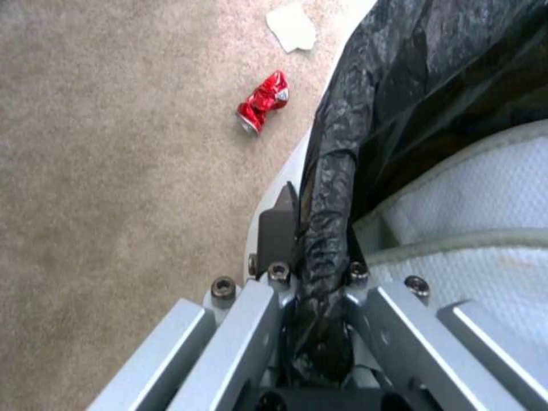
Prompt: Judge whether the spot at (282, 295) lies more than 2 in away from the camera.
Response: Yes.

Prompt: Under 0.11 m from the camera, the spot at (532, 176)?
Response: No.

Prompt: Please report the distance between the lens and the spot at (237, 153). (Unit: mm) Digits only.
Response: 513

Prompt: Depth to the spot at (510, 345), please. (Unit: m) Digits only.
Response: 0.069

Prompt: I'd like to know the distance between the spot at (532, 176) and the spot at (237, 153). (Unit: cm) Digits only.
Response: 41.3

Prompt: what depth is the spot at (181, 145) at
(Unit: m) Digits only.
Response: 0.486

